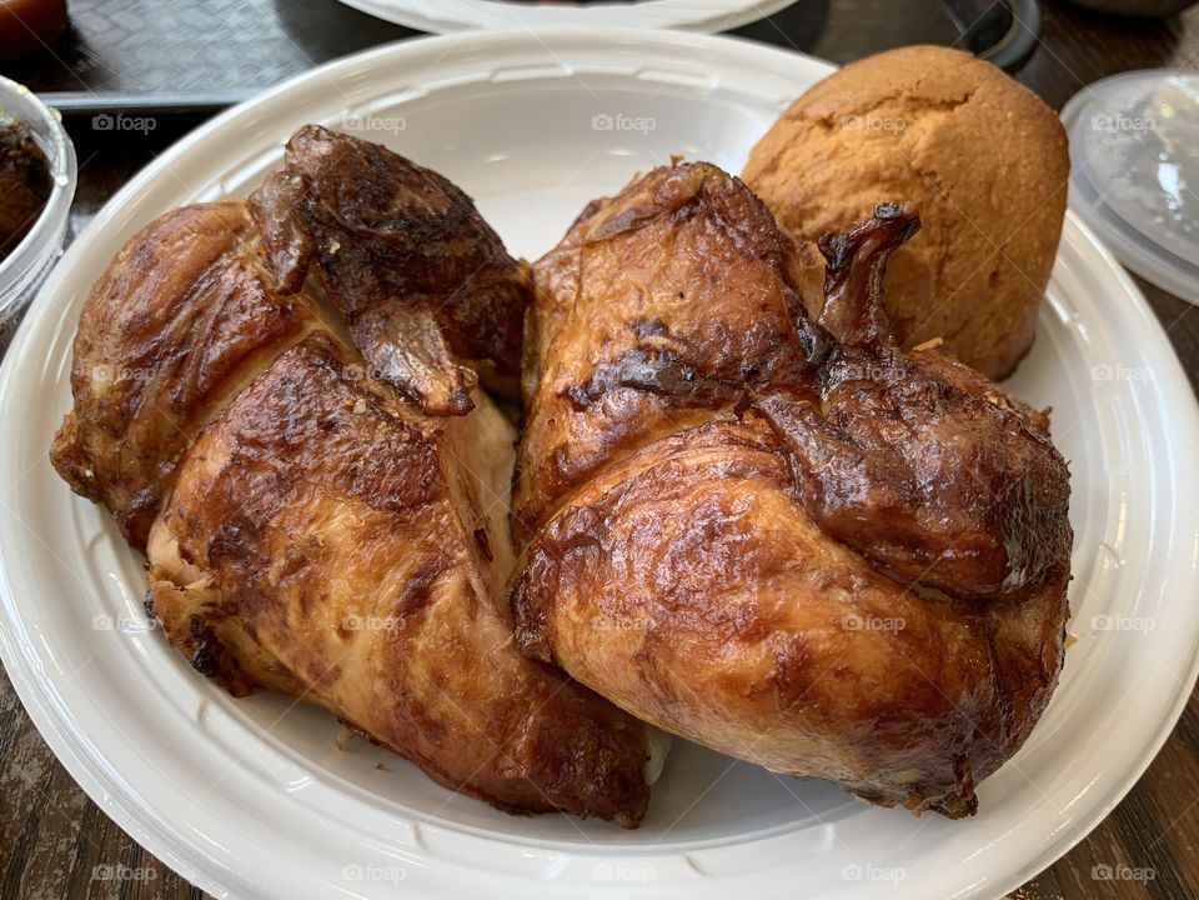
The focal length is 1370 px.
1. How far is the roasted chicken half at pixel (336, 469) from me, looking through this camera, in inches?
Approx. 11.5 in
